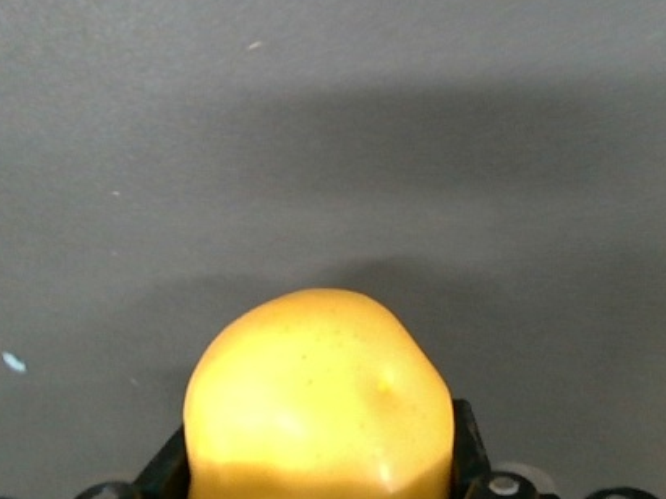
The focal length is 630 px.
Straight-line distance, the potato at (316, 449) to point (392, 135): 8cm.
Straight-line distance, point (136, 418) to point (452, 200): 11cm.
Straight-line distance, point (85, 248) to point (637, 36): 16cm.
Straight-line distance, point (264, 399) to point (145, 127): 8cm.
